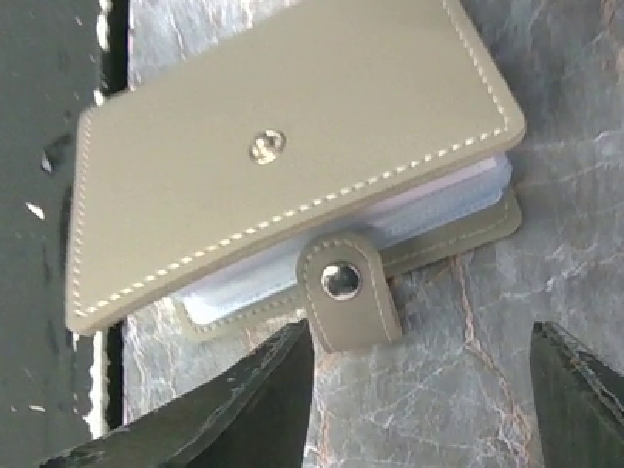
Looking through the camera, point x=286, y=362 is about 4.8 in away.
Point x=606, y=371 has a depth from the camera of 4.0 in.
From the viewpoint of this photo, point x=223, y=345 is 8.1 in away.
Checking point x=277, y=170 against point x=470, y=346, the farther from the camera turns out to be point x=470, y=346.
